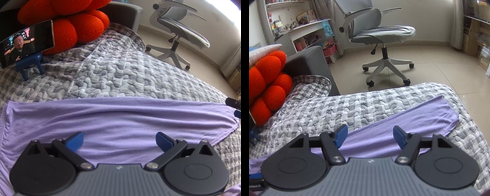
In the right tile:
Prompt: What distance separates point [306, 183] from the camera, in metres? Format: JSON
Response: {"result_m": 0.037}

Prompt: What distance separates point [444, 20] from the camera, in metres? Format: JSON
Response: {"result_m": 1.304}

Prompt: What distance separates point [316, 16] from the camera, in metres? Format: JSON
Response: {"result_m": 1.261}

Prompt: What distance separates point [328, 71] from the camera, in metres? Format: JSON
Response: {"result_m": 0.652}

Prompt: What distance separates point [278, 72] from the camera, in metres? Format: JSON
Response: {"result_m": 0.384}

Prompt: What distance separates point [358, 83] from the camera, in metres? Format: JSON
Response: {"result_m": 1.101}

